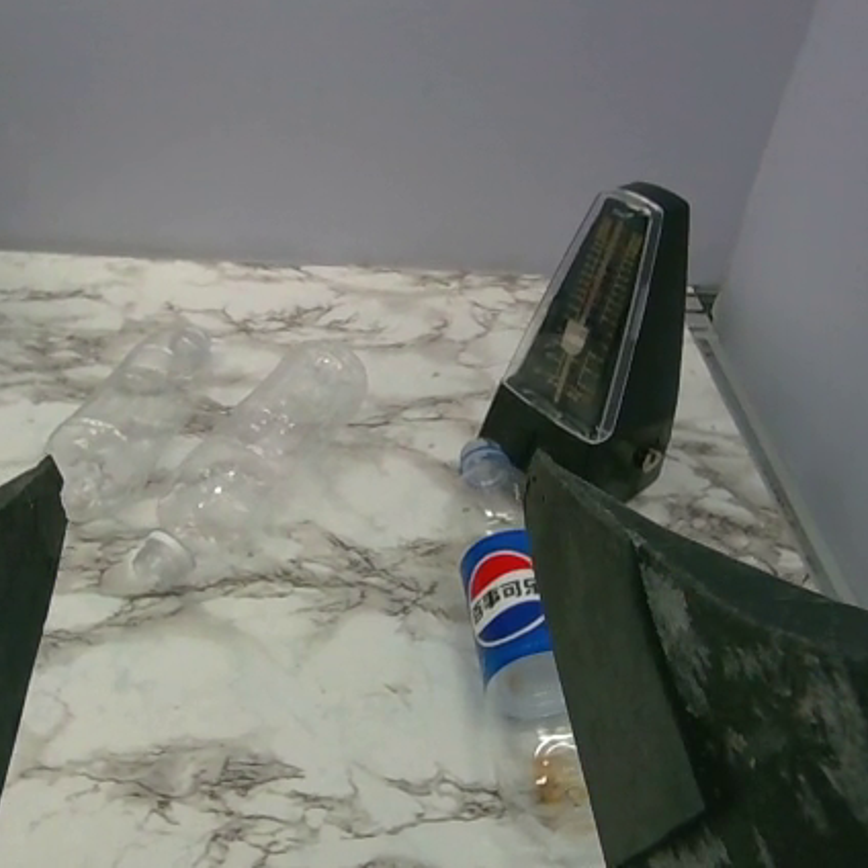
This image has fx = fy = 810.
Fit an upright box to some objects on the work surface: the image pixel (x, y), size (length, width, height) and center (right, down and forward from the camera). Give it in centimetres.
- clear plastic bottle: [220, 500]; [20.9, 6.4, 6.1]; [-11.2, 1.7, 51.1] cm

